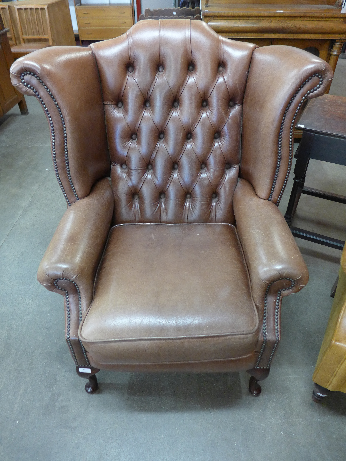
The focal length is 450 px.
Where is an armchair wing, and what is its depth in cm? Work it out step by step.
Location: (68, 113)
Endpoints: (51, 46), (88, 193)
Size in the image = √((88 − 51)² + (193 − 46)²) = 152 px
Actual size ≈ 46.6 cm
Depth = focal length × actual size ÷ size in the image = 450 × 46.6 ÷ 152 = 138.0 cm
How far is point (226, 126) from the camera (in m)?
1.527
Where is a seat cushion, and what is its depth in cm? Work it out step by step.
Location: (170, 297)
Endpoints: (87, 312), (248, 283)
Size in the image = √((248 − 87)² + (312 − 283)²) = 164 px
Actual size ≈ 46.5 cm
Depth = focal length × actual size ÷ size in the image = 450 × 46.5 ÷ 164 = 127.6 cm
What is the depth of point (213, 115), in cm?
151.7
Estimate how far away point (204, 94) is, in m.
1.501
